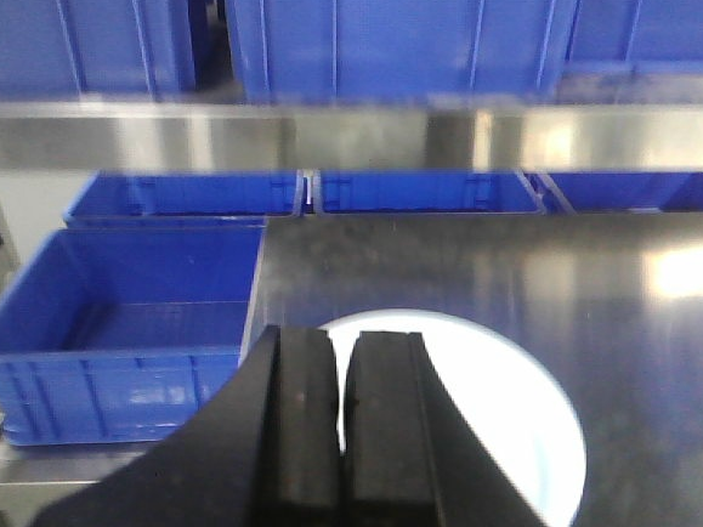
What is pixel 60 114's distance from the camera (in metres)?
0.500

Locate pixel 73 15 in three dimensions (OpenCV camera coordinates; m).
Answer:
(-0.232, -0.207, 0.488)

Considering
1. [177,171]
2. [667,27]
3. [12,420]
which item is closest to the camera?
[177,171]

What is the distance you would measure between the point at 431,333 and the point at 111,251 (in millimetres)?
761

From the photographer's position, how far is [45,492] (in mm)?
782

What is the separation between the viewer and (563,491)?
316mm

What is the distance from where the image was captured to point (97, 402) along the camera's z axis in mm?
793

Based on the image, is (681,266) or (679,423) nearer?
(679,423)

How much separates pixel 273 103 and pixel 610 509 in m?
0.384

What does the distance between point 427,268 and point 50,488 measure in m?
0.605

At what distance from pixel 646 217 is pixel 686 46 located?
227 millimetres

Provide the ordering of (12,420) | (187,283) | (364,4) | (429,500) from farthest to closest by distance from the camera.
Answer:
(187,283) > (12,420) > (364,4) > (429,500)

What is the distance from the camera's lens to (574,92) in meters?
0.552

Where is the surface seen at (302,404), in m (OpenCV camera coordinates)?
(-0.008, 0.022, 0.096)

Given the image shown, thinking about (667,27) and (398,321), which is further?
(667,27)

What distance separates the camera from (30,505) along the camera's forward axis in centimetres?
79.7

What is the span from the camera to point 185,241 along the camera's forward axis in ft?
3.308

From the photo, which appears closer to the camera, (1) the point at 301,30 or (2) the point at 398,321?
(2) the point at 398,321

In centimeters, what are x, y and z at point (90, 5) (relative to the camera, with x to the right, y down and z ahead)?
(-21.6, -21.4, 48.4)

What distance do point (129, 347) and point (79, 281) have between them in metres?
0.164

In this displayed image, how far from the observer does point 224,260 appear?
3.389ft

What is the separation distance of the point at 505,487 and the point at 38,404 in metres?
0.844

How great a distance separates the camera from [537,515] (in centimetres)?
7.4
